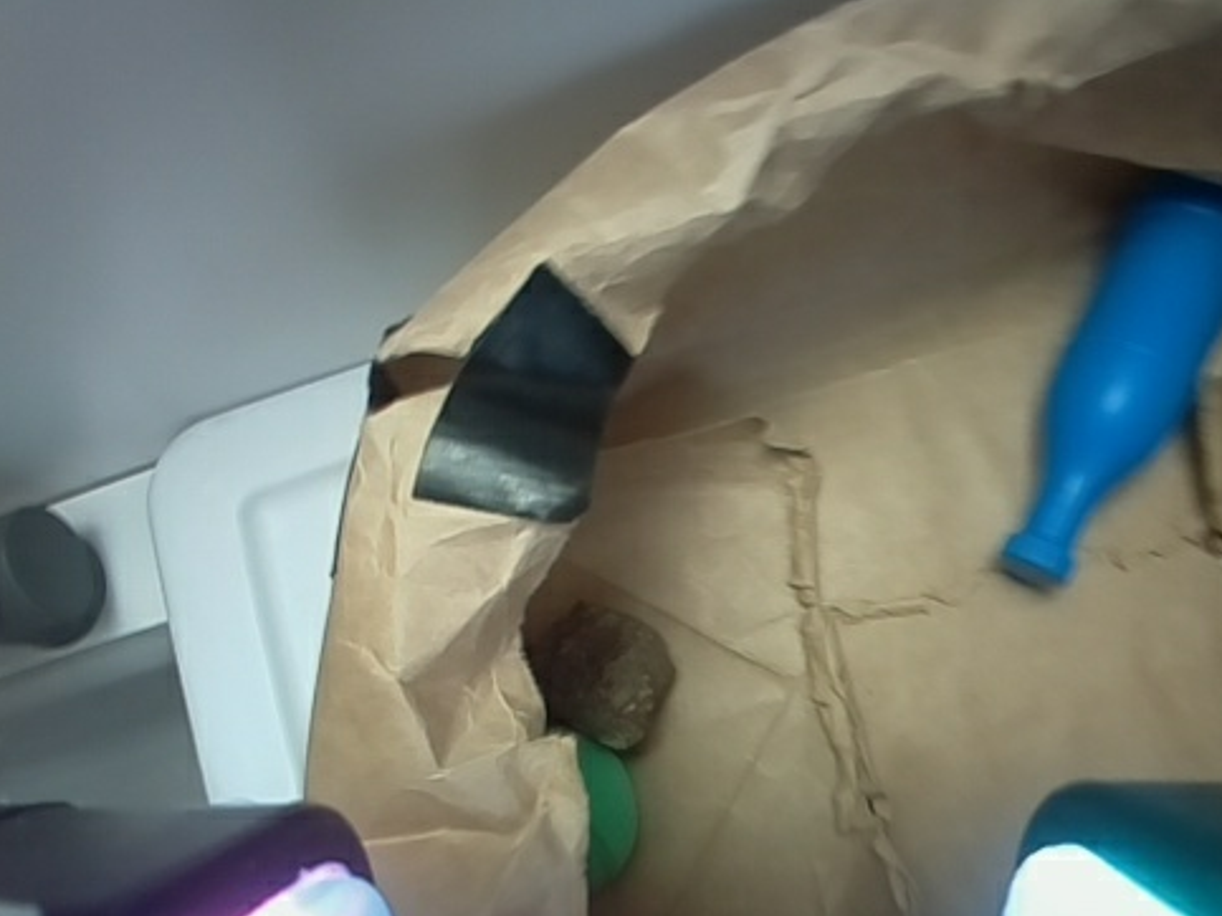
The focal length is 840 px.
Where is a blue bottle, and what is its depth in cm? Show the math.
Location: (1182, 254)
Edges: (1063, 356), (1188, 411)
Size in the image = sqrt((1188 - 1063)**2 + (411 - 356)**2) = 137 px
Physical size ~ 3.2 cm
Distance from the camera = focal length * physical size / size in the image = 840 * 3.2 / 137 = 19.6 cm
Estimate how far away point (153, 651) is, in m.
0.24
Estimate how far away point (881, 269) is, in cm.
21.6
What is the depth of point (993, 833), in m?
0.20
